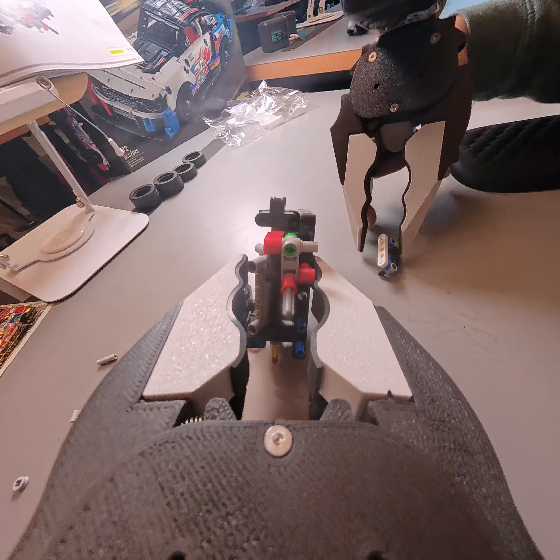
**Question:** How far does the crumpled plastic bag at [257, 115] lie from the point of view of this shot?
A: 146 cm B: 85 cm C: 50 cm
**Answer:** C

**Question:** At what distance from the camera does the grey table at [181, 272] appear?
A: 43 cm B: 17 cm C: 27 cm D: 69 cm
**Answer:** C

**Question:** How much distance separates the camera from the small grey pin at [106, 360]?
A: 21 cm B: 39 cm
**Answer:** A

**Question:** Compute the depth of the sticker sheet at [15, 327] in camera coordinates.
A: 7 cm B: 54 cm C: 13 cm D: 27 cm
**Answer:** D

